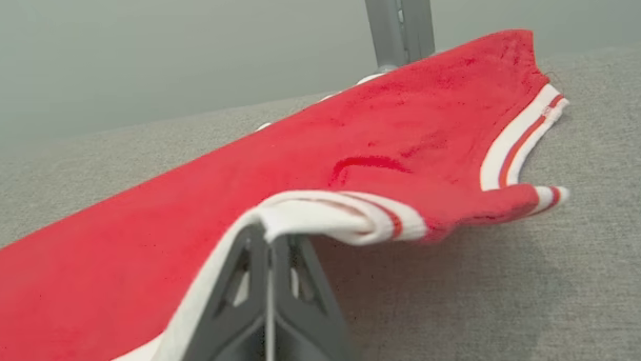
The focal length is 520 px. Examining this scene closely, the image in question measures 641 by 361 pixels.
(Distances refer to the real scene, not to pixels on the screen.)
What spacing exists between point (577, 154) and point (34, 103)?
79.9 cm

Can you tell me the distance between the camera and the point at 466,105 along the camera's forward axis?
303 mm

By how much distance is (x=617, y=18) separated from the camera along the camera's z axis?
64.2cm

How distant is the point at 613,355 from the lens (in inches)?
7.10

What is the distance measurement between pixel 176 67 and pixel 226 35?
95 mm

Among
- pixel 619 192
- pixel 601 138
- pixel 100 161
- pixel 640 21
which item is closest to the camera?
pixel 619 192

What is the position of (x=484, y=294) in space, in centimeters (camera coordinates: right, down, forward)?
(6.3, 4.4, 21.0)

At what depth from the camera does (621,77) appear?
1.067ft

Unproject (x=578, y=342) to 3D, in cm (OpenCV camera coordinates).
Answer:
(8.7, 5.5, 18.6)

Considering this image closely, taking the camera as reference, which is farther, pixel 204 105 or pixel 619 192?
pixel 204 105

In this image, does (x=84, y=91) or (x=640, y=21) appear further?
(x=84, y=91)

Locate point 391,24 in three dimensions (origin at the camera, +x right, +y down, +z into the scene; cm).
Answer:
(8.6, -19.4, 67.4)

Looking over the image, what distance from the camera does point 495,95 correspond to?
0.31 meters

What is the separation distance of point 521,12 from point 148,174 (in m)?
0.50

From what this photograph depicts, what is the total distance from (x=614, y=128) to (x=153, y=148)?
0.30m

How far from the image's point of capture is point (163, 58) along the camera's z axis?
0.72 metres

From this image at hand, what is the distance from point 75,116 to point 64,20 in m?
0.16

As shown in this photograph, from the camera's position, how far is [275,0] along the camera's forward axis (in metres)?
0.66

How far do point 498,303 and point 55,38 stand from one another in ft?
2.41

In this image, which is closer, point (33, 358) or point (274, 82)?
point (33, 358)

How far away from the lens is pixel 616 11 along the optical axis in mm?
636

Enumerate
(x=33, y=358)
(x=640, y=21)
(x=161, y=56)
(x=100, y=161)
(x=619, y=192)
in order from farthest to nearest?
(x=161, y=56) > (x=640, y=21) > (x=100, y=161) > (x=619, y=192) > (x=33, y=358)

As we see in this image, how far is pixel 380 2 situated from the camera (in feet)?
2.16
